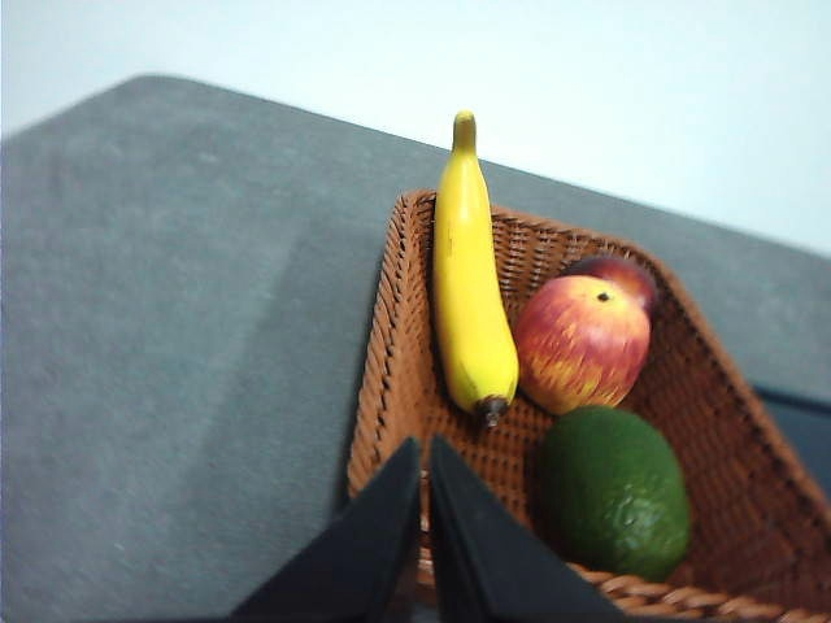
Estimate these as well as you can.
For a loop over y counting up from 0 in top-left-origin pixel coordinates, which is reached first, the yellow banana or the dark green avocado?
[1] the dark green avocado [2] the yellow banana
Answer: [2]
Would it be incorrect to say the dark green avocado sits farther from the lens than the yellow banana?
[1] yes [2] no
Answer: [1]
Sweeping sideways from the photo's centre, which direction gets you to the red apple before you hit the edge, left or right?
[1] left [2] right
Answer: [2]
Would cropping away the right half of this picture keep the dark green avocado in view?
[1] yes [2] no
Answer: [2]
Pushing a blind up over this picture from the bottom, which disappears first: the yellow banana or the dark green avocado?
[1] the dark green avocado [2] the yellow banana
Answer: [1]
